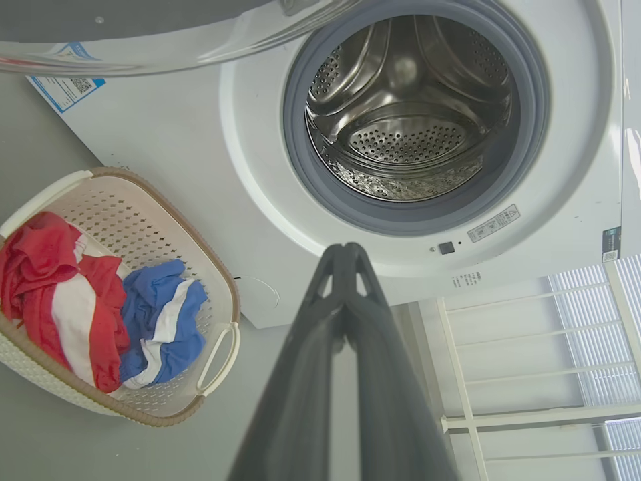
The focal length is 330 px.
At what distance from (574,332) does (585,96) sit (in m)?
1.766

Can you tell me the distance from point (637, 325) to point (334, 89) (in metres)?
1.871

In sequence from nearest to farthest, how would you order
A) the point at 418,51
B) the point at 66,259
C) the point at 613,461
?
the point at 66,259 < the point at 418,51 < the point at 613,461

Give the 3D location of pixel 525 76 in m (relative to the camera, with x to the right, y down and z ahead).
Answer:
(0.240, -0.194, 0.352)

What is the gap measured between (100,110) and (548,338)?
2069mm

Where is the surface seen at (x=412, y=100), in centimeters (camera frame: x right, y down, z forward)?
(21.9, -33.6, 75.8)

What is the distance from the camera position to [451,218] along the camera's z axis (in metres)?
0.497

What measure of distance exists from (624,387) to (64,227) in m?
2.207

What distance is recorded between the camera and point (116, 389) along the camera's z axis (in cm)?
45.3

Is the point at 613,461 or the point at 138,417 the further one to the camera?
the point at 613,461

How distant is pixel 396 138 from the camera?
82.8 centimetres

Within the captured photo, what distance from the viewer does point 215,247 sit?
0.613 meters

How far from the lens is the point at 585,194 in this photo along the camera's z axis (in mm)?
406

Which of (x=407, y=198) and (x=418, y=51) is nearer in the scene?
(x=407, y=198)

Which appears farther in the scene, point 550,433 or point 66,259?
point 550,433

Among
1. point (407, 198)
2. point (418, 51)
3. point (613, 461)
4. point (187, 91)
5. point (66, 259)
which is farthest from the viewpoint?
point (613, 461)

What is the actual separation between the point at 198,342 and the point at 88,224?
22.6cm

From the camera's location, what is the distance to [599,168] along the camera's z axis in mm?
382

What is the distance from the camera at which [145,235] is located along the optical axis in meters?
0.517

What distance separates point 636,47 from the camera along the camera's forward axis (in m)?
0.299

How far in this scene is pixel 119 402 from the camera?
36.2 centimetres

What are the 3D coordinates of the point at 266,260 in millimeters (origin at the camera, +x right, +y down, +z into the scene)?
(-98, 37, 609)

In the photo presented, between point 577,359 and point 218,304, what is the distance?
6.190 feet
